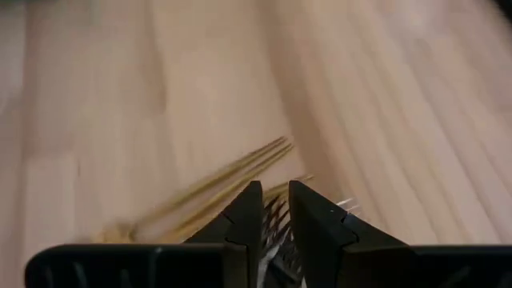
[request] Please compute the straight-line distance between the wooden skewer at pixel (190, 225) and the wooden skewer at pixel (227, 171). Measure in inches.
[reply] ~2.2 inches
